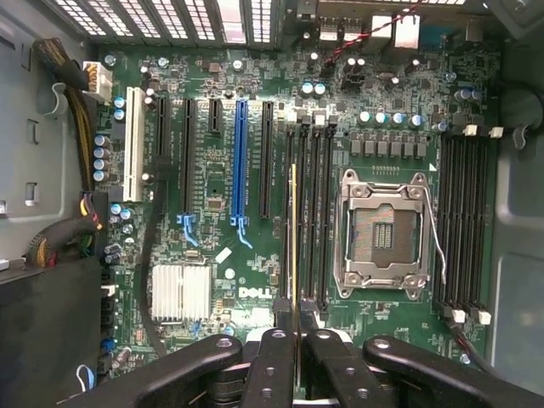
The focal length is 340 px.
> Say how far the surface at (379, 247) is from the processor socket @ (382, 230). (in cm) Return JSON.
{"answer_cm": 1.4}
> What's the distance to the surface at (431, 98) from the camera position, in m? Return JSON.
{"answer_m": 0.267}
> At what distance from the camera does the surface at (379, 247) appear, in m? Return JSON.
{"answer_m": 0.266}
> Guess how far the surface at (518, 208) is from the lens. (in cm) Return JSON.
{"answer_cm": 25.2}
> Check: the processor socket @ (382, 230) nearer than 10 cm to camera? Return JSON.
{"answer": false}
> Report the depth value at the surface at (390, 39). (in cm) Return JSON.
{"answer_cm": 24.1}
